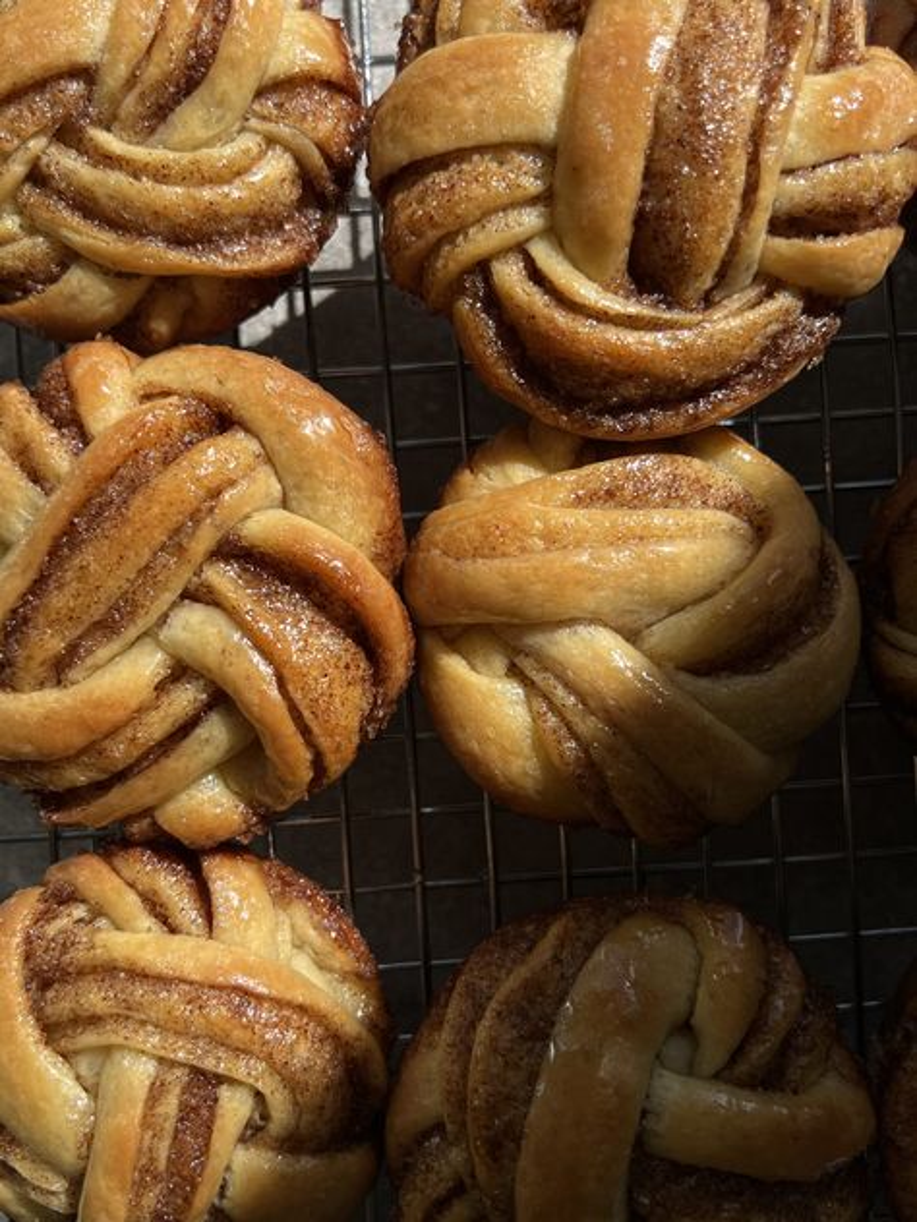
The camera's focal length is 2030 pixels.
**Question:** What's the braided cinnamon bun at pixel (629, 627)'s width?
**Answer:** Around 9.0 cm.

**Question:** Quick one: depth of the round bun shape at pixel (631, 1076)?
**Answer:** Around 38.2 cm.

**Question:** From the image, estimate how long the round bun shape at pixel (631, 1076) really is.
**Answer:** Around 8.8 cm.

